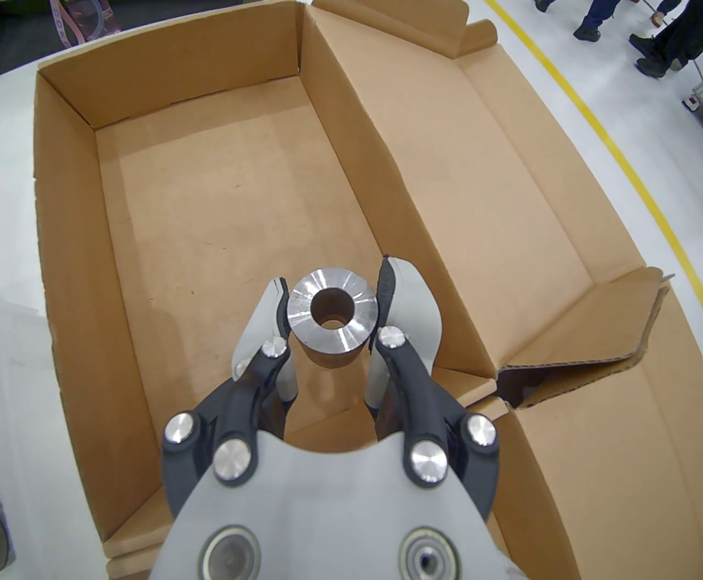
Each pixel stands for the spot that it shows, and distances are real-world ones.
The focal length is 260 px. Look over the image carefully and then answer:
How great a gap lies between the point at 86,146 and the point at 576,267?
458 millimetres

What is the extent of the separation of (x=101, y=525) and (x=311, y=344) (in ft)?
0.436

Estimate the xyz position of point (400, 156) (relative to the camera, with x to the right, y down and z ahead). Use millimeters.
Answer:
(38, -80, 169)

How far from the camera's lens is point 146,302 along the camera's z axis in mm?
194

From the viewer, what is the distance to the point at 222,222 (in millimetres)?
215

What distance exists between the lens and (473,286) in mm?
153

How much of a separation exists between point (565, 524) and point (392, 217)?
202 millimetres

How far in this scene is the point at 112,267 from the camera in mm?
194

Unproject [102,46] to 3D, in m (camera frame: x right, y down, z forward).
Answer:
(-0.179, -0.175, 0.175)

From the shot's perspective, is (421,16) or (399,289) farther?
(421,16)

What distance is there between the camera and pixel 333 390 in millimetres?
190

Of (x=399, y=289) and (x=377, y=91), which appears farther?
(x=377, y=91)

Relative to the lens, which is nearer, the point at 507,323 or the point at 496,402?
the point at 496,402

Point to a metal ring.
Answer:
(355,314)

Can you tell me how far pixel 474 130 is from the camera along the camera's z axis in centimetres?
23.8

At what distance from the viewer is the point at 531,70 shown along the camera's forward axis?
122.5cm

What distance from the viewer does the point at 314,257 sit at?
8.41 inches

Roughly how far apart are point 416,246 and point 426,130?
0.317 feet
